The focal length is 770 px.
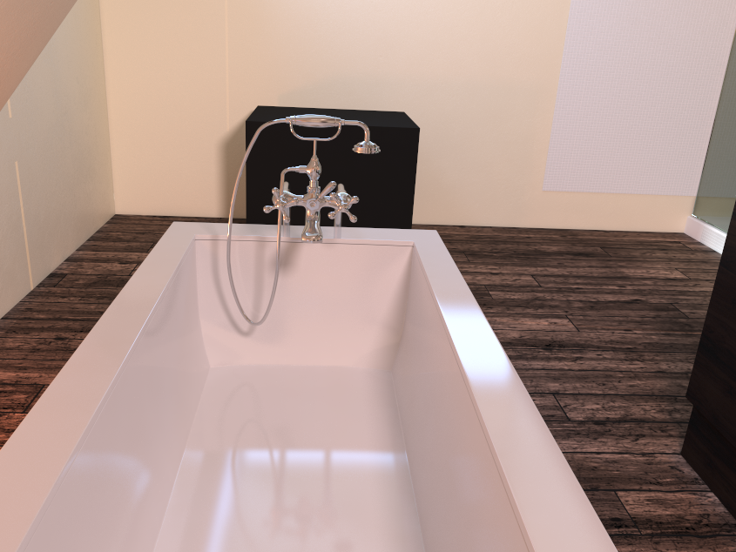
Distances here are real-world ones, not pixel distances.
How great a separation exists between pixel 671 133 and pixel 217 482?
441 cm

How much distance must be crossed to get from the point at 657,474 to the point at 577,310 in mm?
1456

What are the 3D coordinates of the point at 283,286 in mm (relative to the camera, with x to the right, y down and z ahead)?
(-245, 29, 2238)

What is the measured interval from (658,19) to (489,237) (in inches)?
67.1

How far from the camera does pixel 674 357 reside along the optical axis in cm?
321

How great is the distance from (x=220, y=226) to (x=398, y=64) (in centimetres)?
293

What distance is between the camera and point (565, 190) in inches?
206

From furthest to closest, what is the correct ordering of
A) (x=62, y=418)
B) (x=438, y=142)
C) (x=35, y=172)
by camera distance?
(x=438, y=142), (x=35, y=172), (x=62, y=418)

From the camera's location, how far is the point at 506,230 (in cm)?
520

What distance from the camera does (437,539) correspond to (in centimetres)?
144

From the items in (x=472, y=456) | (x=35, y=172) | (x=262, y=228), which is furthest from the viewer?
(x=35, y=172)

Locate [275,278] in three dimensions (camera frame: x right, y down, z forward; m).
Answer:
(-0.24, 0.01, 2.04)

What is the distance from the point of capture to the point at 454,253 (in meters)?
4.58

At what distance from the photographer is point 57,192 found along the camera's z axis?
397 centimetres

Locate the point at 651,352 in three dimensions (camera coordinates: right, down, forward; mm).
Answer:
(1197, 323, 3256)

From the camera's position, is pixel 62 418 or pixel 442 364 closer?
pixel 62 418

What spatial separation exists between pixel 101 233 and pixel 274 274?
2750 millimetres

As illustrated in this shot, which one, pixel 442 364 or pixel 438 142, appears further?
pixel 438 142

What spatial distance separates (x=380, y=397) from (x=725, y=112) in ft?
12.9

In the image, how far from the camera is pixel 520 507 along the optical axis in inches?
39.2

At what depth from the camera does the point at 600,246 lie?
4901 mm

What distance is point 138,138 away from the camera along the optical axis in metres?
4.95

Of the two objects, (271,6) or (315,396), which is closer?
(315,396)
